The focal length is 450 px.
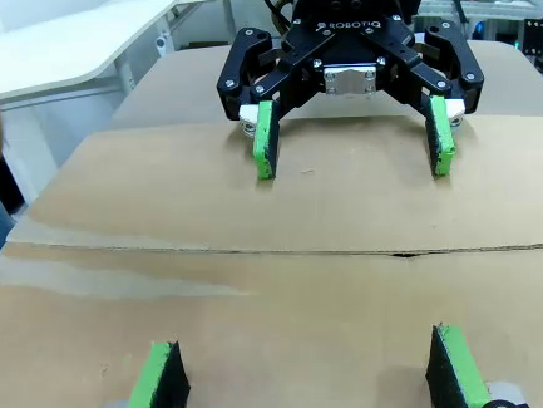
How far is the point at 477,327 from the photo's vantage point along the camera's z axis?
5.74 inches

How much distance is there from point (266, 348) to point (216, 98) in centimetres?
46.7

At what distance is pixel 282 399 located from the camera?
136 mm

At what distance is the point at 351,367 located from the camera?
14.2 centimetres

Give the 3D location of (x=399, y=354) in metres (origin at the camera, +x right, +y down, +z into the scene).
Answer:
(0.043, 0.050, 0.143)

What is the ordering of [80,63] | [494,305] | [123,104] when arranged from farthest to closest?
1. [80,63]
2. [123,104]
3. [494,305]

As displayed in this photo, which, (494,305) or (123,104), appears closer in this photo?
(494,305)

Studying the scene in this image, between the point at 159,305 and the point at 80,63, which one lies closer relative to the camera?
the point at 159,305

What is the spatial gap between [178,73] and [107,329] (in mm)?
565

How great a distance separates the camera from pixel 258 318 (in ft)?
0.533

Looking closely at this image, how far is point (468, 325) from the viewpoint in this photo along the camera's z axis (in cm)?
14.7

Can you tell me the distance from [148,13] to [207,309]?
109.1 centimetres

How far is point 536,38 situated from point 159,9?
1.292 meters

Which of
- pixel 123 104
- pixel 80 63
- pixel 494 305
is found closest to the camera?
pixel 494 305

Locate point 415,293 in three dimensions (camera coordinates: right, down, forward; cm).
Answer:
(5.4, 3.3, 16.2)

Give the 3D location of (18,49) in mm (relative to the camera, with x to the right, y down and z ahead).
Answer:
(-676, -414, 1039)

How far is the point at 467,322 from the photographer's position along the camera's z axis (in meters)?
0.148

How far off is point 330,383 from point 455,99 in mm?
195

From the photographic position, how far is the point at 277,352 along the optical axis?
0.150m

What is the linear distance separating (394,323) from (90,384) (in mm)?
111

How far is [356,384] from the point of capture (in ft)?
0.448

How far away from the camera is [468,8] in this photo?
136.9cm
